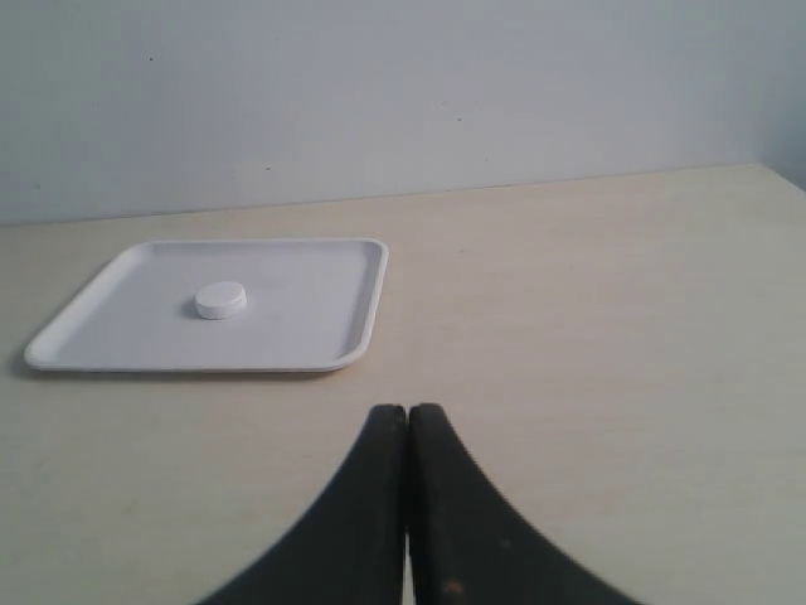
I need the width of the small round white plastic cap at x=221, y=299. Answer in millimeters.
42 millimeters.
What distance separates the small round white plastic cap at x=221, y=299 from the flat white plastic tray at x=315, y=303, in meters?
0.077 meters.
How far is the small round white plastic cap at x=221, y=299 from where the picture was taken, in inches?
20.1 inches.
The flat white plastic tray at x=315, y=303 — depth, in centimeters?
51.4 centimeters.
